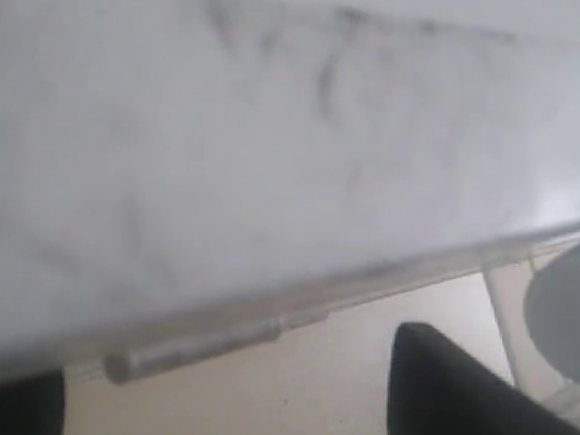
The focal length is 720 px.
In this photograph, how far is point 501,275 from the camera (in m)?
0.507

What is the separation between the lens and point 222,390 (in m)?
0.327

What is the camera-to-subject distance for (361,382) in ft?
1.271

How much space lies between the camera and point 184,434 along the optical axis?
308mm

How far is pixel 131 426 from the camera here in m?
0.293

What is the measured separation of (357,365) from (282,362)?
53 millimetres

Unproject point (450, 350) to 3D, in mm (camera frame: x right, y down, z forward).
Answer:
(23, 19, 106)

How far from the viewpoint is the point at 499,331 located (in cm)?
48.7

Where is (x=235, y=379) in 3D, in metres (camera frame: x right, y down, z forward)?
(-0.025, 0.075, 0.333)

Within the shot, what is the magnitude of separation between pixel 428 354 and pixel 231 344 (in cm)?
24.2

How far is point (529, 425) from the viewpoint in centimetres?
8.7

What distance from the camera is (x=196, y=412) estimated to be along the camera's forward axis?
315mm

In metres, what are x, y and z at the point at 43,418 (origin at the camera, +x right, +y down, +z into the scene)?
(-0.036, 0.030, 0.105)

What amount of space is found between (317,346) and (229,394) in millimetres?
63

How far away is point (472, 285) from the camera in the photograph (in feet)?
1.582
